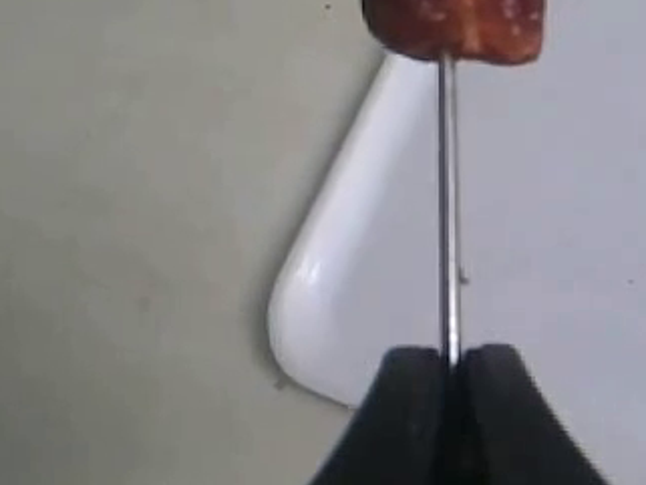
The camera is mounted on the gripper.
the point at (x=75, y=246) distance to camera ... 0.407 m.
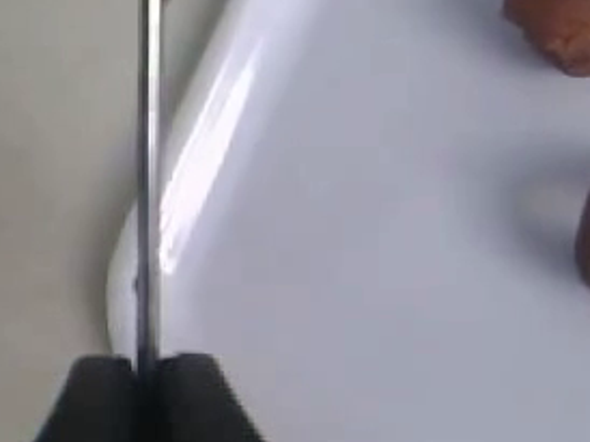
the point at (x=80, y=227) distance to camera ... 0.265 m.
